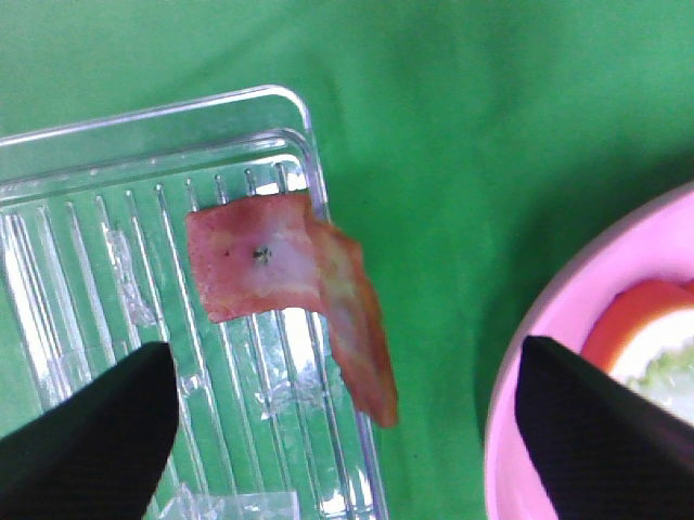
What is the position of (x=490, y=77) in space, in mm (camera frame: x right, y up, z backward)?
(50, 54, -184)

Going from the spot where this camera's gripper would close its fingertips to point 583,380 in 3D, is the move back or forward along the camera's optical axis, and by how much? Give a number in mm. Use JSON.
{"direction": "back", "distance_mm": 25}

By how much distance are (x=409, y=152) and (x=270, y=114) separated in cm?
5.0

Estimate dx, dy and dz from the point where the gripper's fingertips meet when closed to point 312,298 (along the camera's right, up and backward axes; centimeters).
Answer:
(-1.1, 1.0, -7.0)

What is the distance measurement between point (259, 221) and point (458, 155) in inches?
2.91

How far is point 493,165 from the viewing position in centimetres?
18.9

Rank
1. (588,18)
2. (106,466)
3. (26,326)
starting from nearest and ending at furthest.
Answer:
(106,466) → (588,18) → (26,326)

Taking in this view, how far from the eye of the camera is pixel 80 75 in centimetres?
18.7

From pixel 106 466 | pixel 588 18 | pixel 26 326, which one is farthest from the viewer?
pixel 26 326

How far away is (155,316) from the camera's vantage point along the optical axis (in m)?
0.201

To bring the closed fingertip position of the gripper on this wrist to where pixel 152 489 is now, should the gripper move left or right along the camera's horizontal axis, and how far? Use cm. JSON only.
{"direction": "left", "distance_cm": 3.8}

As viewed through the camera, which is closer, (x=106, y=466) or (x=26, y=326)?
(x=106, y=466)

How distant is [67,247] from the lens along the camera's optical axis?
19.8cm

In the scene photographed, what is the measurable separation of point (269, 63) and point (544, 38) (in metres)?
0.094

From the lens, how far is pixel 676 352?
17.5 centimetres

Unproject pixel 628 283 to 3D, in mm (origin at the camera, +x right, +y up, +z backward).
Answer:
(99, -16, -188)

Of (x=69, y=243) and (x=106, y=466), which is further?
(x=69, y=243)

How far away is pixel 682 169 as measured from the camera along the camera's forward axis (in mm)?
188

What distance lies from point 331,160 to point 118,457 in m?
0.122

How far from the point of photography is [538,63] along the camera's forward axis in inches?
7.22

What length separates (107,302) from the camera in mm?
201

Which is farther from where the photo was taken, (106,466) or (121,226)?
(121,226)

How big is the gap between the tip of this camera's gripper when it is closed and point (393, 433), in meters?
0.100

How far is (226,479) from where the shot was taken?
0.213 metres

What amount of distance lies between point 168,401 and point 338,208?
9.7cm

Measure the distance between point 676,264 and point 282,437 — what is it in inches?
6.13

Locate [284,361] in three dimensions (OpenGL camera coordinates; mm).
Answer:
(-23, -47, -203)
